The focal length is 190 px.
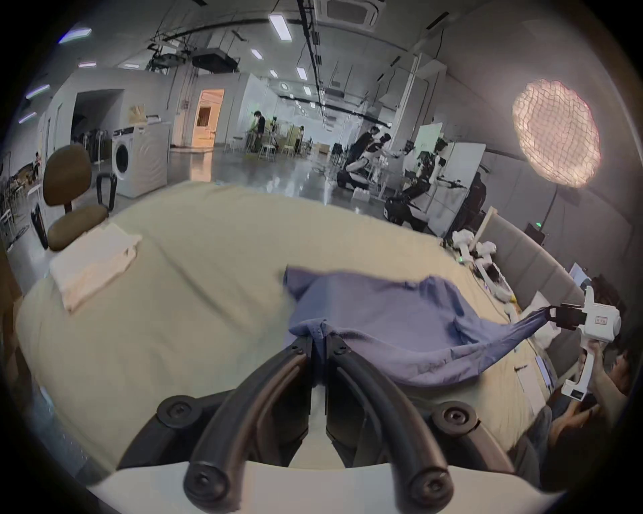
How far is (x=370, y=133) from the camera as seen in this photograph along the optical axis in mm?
3339

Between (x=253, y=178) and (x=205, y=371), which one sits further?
(x=253, y=178)

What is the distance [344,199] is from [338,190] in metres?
0.519

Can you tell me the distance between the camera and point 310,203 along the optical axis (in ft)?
3.070

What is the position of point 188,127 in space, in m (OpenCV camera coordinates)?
(-4.766, -4.647, 4.577)

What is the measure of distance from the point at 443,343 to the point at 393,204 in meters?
2.588

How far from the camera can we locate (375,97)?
17.764 feet

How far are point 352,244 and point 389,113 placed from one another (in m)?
7.891

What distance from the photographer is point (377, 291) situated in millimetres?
448

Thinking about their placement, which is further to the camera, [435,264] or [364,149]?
[364,149]

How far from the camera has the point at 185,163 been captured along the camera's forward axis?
309.6 centimetres

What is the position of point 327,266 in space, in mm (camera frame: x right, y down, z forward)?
(13, 24, 509)

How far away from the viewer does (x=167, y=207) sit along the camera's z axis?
53.6 cm

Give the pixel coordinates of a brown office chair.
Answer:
[69,195]

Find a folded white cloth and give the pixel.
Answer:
[93,264]

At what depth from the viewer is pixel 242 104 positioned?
14.786ft

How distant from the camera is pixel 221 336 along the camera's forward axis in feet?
0.860

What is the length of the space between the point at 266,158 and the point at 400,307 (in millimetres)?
5646

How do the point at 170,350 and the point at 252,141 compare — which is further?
the point at 252,141
